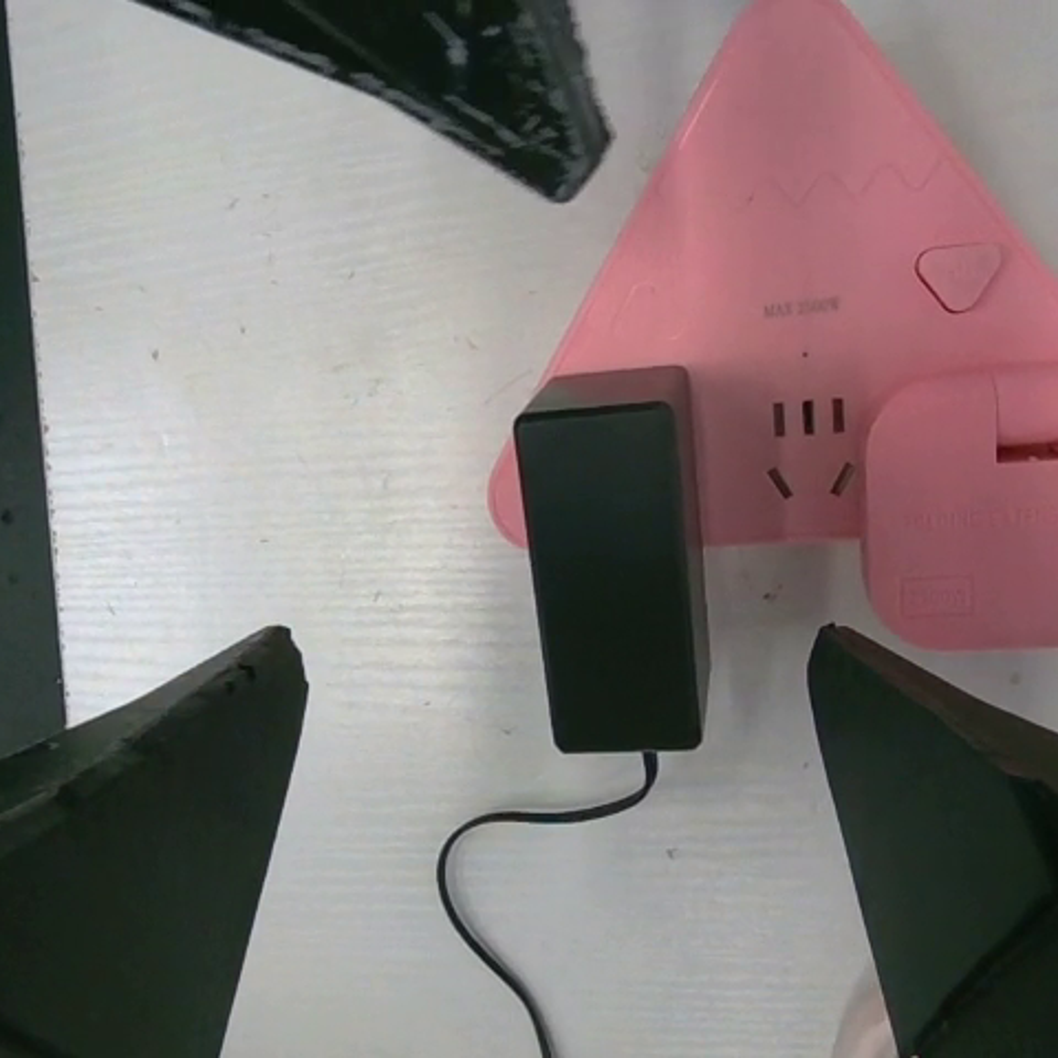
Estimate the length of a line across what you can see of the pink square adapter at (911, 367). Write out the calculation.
Actual size ≈ 8.6 cm
Edge pixels: (735, 544), (1031, 248)
Size in pixels = √((1031 − 735)² + (544 − 248)²) = 419 px
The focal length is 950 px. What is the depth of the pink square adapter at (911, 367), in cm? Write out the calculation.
Depth = focal length × actual size ÷ size in pixels = 950 × 8.6 ÷ 419 = 19.5 cm
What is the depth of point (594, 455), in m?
0.174
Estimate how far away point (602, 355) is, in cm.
21.4
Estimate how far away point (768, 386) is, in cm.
21.0
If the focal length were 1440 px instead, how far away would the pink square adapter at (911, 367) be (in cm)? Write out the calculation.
Depth = focal length × actual size ÷ size in pixels = 1440 × 8.6 ÷ 419 = 29.6 cm
